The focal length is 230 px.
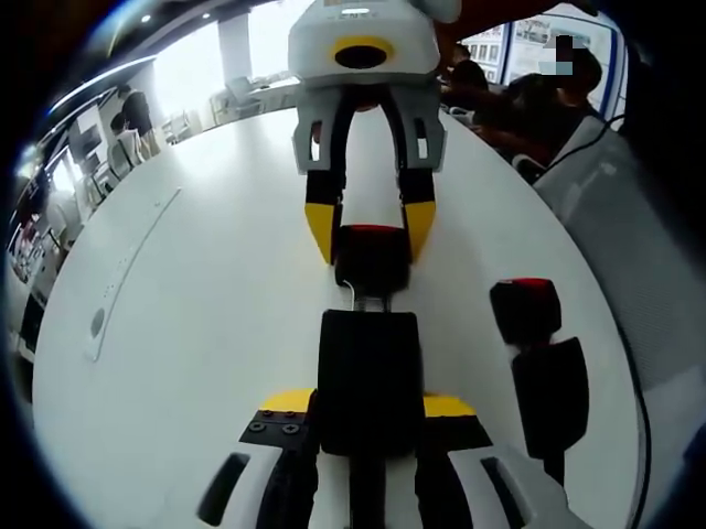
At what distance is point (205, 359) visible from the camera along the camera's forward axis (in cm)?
13.0

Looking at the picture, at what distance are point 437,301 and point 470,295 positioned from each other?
0.028 m

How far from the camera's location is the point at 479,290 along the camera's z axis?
16.4cm

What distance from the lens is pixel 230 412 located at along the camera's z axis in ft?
0.365

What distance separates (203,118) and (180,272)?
4.130 meters

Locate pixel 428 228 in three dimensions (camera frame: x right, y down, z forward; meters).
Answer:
(0.044, -0.036, 0.151)

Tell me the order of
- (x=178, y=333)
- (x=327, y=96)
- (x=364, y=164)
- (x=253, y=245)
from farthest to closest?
1. (x=364, y=164)
2. (x=253, y=245)
3. (x=178, y=333)
4. (x=327, y=96)

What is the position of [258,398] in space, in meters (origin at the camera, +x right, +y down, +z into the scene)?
(-0.063, 0.070, 0.119)

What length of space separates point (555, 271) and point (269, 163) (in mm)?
380

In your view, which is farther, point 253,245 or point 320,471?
point 253,245

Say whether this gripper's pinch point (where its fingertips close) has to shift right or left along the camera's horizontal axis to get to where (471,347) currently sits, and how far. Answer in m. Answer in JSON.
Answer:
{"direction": "right", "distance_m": 0.068}

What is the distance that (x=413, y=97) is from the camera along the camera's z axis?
0.109m

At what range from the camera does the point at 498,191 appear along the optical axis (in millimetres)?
251

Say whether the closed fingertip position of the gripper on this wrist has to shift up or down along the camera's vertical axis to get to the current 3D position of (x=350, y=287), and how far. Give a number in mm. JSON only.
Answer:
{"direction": "up", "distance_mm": 55}

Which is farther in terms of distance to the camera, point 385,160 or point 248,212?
point 385,160

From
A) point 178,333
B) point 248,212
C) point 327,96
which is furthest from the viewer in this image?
point 248,212

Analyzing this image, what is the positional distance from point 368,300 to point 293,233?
0.096 meters

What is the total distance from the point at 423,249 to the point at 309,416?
0.151 m

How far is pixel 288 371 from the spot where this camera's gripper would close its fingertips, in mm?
51

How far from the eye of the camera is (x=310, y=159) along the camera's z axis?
0.136 meters

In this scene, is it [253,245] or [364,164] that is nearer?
[253,245]

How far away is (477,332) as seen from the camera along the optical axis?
144 mm

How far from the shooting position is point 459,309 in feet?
0.509

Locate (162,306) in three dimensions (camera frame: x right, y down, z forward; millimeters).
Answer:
(-179, 22, 151)

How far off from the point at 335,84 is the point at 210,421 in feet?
0.739

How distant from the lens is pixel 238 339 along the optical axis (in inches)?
5.51

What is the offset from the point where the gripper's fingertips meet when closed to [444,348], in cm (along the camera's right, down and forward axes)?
(4.8, -1.6, 2.3)
